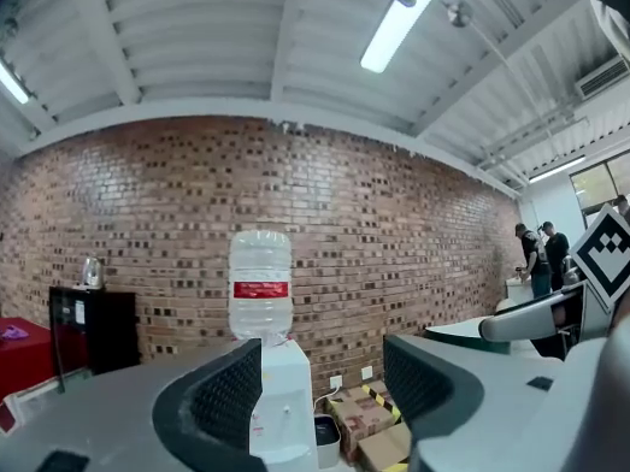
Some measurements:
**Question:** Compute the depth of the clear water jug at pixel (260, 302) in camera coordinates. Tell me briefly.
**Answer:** From the viewpoint of this photo, the clear water jug at pixel (260, 302) is 586mm away.

